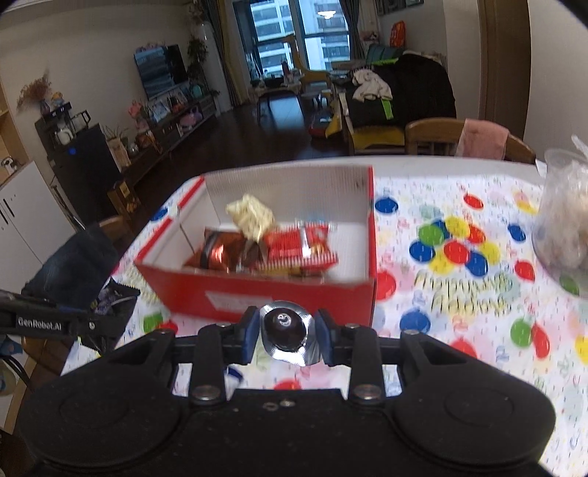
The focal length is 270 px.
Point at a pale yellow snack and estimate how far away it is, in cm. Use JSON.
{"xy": [254, 219], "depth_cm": 40.7}
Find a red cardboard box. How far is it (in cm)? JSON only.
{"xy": [335, 194], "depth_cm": 41.2}
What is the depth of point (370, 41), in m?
3.330
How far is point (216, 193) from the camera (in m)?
0.462
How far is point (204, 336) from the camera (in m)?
0.087
